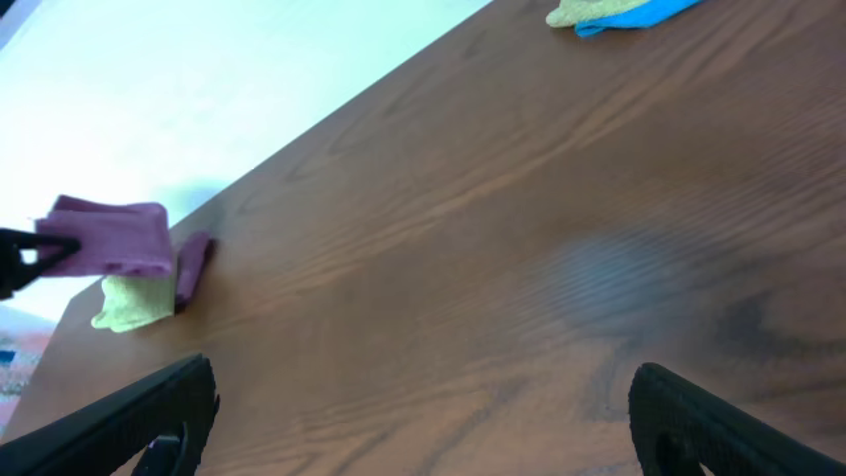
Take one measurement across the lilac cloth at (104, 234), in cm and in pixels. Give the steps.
Physical span ≈ 9.5 cm
Edge pixels: (104, 205), (104, 273)
Span in pixels = 273 - 205 = 68 px
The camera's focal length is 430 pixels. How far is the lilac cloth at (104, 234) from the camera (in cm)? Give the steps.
Distance = focal length × physical span / span in pixels = 430 × 9.5 / 68 = 60.1 cm
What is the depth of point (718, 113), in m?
0.329
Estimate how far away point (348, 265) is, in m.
0.483
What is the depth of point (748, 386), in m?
0.235
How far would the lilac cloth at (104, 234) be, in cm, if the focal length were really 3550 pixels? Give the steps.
Distance = focal length × physical span / span in pixels = 3550 × 9.5 / 68 = 496.0 cm
